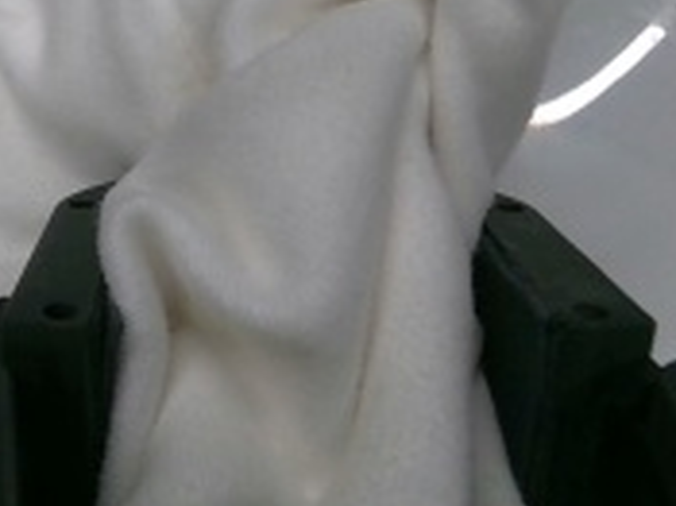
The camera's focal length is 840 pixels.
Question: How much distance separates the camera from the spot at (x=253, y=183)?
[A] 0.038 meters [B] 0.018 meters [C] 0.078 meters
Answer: [C] 0.078 meters

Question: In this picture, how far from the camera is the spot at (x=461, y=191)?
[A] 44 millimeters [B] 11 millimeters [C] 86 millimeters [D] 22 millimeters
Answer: [C] 86 millimeters

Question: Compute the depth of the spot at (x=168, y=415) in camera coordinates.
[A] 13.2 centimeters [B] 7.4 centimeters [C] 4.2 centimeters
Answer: [B] 7.4 centimeters

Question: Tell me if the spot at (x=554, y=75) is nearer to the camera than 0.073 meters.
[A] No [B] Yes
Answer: [A] No

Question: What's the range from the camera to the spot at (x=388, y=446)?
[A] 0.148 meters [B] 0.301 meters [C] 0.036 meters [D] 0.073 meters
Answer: [D] 0.073 meters

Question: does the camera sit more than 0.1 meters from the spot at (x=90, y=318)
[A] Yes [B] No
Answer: [B] No

